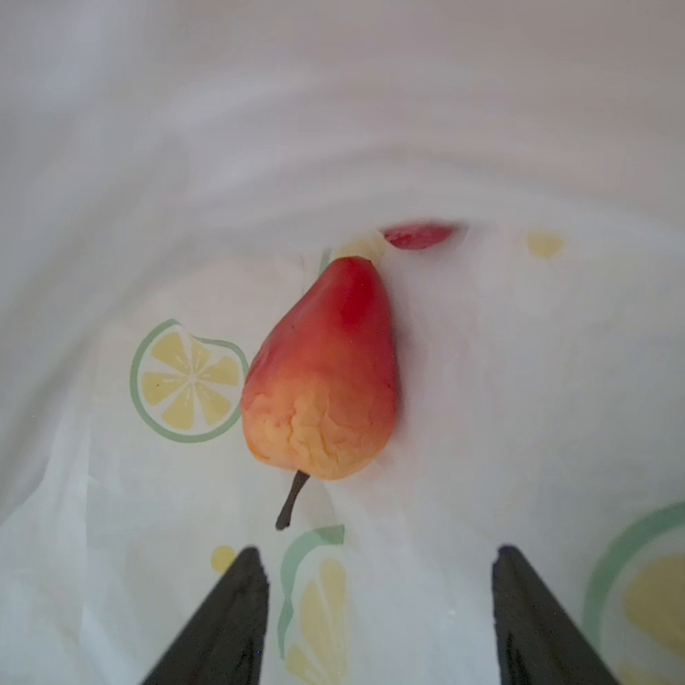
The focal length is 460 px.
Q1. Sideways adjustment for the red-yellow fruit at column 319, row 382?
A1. Estimate: 1.5 centimetres to the left.

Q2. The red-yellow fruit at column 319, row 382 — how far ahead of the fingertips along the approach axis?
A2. Roughly 5.5 centimetres.

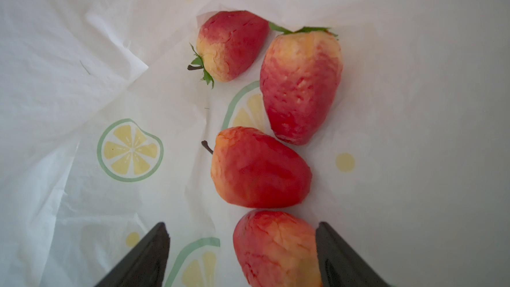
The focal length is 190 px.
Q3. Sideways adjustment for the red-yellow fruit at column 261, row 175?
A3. Estimate: 1.6 centimetres to the right.

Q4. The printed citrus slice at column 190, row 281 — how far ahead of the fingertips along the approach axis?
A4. Roughly 3.5 centimetres.

